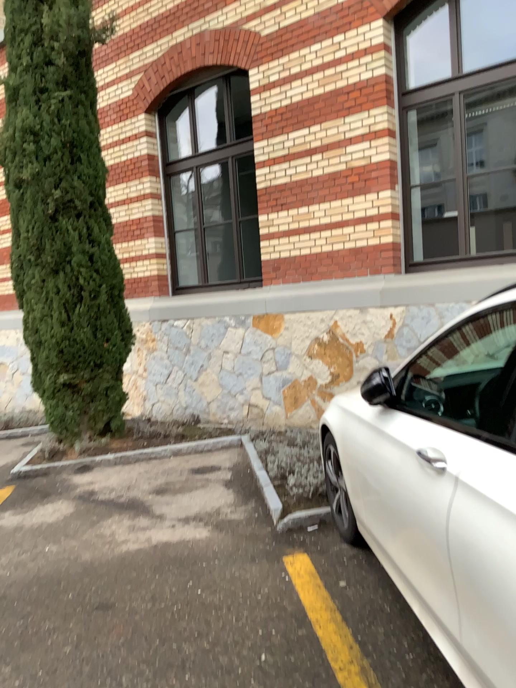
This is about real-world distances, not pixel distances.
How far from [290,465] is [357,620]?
1846mm

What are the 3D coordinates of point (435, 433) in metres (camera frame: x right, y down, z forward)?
(0.60, 0.32, 1.91)

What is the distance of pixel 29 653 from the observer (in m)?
2.56

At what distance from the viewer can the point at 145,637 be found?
8.54 feet

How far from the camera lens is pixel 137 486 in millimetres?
4883

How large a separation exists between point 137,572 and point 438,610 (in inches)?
77.1

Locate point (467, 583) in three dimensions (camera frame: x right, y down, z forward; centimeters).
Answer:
(56, 66, 152)

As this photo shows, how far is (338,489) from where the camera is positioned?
325 cm

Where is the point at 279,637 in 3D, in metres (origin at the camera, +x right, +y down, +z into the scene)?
(0.10, 1.32, 2.51)

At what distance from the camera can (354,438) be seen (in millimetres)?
2779

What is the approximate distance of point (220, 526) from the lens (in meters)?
3.84

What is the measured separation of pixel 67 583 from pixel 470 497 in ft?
8.35

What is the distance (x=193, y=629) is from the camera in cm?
263

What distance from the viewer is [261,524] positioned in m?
3.82

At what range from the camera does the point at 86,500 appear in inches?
182
